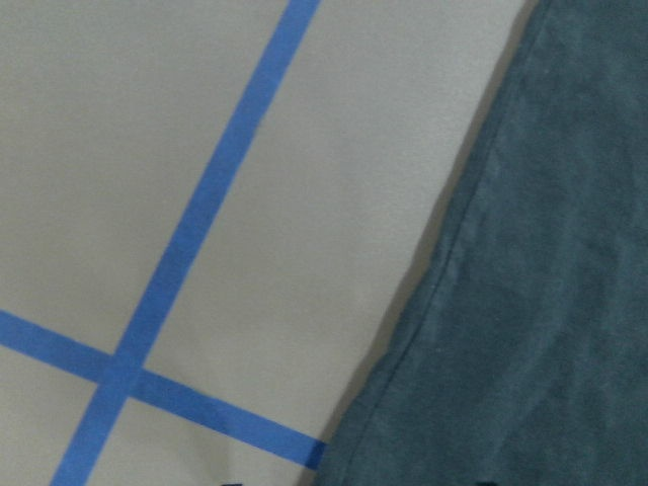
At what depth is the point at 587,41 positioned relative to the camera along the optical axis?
0.186 metres

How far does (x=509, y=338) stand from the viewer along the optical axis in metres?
0.174

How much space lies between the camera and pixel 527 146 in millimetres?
180

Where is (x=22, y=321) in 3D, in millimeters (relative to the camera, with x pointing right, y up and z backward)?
(-96, -24, -150)

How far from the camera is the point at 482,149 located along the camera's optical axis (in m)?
0.177

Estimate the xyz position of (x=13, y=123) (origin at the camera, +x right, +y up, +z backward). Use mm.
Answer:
(-101, 40, -152)

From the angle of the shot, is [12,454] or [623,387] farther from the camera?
[623,387]

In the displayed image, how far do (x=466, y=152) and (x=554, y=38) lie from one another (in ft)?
0.193

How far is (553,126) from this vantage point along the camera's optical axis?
0.598 feet

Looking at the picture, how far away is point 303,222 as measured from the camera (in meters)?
0.166

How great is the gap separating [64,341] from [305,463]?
0.090 meters

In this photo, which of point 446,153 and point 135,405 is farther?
point 446,153

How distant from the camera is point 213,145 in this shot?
0.531 feet

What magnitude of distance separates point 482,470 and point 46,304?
0.160 metres

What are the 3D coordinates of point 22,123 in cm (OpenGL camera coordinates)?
(-9.8, 4.0, -15.2)

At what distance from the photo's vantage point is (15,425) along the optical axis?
0.148 m

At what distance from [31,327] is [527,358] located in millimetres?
171

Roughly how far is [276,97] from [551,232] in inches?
4.50

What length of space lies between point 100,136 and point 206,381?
8.9cm

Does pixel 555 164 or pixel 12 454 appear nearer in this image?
pixel 12 454

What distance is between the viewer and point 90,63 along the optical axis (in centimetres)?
15.6
